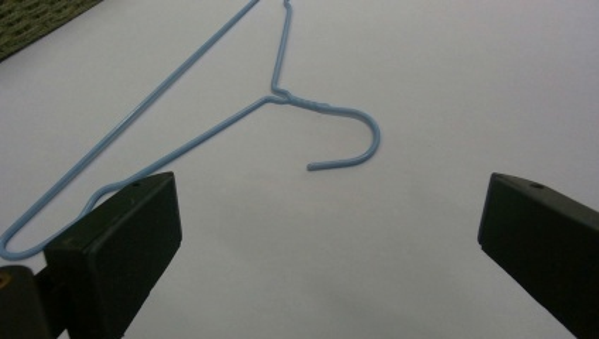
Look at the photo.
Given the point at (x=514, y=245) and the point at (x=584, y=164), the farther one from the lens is the point at (x=584, y=164).
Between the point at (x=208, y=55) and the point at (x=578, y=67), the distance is 30.8 centimetres.
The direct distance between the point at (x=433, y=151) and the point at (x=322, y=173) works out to 7.5 centimetres.
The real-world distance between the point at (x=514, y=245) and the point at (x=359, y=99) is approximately 17.5 centimetres.
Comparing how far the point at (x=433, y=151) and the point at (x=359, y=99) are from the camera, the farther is the point at (x=359, y=99).
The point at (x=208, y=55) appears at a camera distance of 30.1 centimetres.
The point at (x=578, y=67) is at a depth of 22.7 centimetres.
